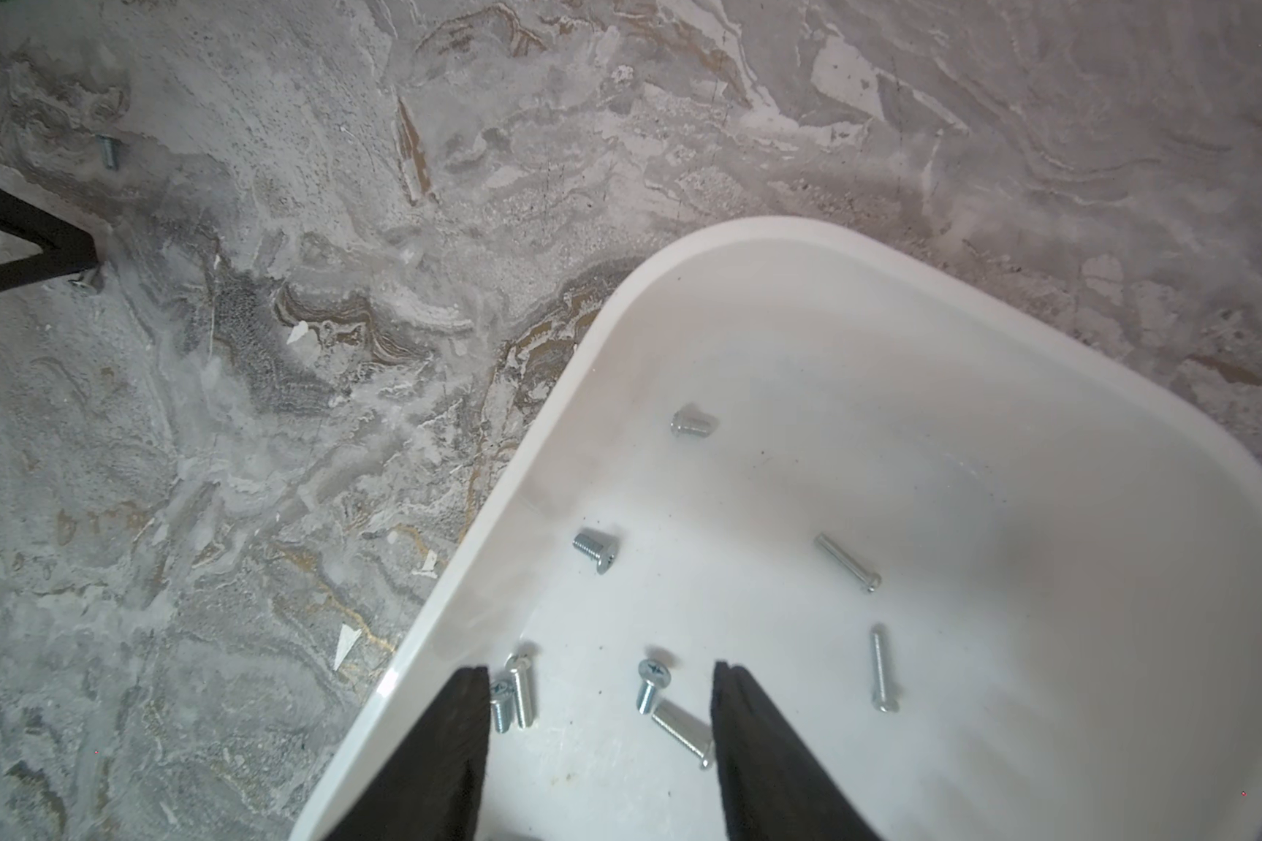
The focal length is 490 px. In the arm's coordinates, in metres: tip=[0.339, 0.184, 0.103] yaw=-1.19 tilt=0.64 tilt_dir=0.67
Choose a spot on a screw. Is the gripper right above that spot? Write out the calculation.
Screw: pixel (883, 700)
Where the gripper would land: (658, 594)
Error right in the image ~ 0.076 m
Error up in the image ~ -0.030 m
Image right, in the arm's axes = (cos(yaw), sin(yaw)) = (cos(-1.19), sin(-1.19)) = (0.372, -0.928)
Image up, in the arm's axes = (-sin(yaw), cos(yaw)) = (0.928, 0.372)
Move = error right * image right + error up * image up = 0.076 * (0.372, -0.928) + (-0.030) * (0.928, 0.372) = (0.000, -0.082) m
Target = tip + move = (0.339, 0.184) + (0.000, -0.082) = (0.339, 0.102) m
Length of the move = sqrt(0.000**2 + (-0.082)**2) = 0.082 m
Lined up (within 0.02 m)? 0.082 >= 0.02, so no
